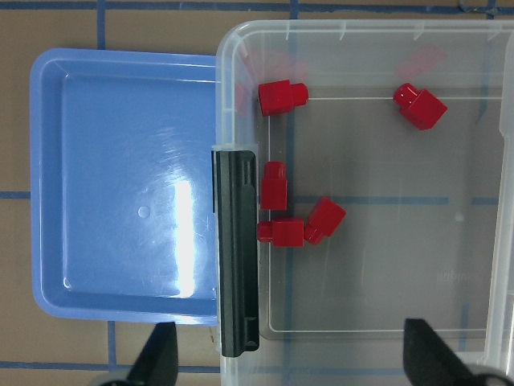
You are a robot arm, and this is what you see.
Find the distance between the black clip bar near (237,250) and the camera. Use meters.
approximately 0.305 meters
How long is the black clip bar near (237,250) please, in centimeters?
approximately 17.2 centimeters
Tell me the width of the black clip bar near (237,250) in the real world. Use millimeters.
approximately 33 millimeters
